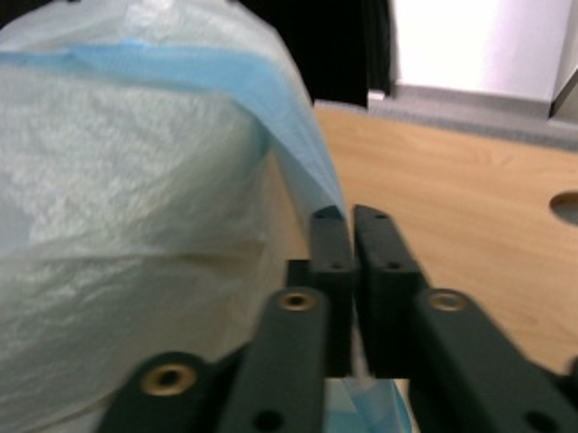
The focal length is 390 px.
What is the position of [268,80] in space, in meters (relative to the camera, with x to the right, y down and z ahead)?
(-0.006, -0.044, 0.128)

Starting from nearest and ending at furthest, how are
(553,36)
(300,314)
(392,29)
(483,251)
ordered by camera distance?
(300,314), (483,251), (553,36), (392,29)

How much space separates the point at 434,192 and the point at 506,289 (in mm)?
125

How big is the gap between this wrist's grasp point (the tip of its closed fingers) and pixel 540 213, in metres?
0.283

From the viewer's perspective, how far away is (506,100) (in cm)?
157.6

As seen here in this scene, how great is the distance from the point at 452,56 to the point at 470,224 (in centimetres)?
158.2

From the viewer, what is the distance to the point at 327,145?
47.9cm

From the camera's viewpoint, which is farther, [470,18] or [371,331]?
[470,18]

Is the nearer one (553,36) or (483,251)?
(483,251)

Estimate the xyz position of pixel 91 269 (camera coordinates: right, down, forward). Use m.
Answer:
(-0.050, 0.014, 0.103)

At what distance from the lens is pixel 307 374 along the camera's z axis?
0.171 feet

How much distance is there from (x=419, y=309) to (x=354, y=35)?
1578mm

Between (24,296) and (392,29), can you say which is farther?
(392,29)

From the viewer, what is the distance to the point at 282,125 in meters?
0.120

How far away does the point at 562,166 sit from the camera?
1.165 feet

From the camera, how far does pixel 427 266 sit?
0.300 m

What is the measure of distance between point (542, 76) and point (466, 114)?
1.047 ft

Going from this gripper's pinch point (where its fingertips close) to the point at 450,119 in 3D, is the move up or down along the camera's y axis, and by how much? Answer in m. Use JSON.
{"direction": "up", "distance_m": 0.433}

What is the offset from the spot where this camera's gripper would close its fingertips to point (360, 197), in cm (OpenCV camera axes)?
(5.5, -2.5, 27.3)

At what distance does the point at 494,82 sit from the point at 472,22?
0.839ft

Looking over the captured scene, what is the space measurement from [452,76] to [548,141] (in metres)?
0.505

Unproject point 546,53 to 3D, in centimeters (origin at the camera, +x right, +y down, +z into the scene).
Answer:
(96.8, -61.5, 140.7)

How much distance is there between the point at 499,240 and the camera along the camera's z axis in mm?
303

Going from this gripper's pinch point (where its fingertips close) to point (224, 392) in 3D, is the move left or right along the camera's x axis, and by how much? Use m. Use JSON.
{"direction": "left", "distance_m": 0.025}

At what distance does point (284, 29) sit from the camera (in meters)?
1.547

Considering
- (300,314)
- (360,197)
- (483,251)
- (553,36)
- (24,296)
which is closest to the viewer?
(300,314)

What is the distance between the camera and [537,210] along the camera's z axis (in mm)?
320
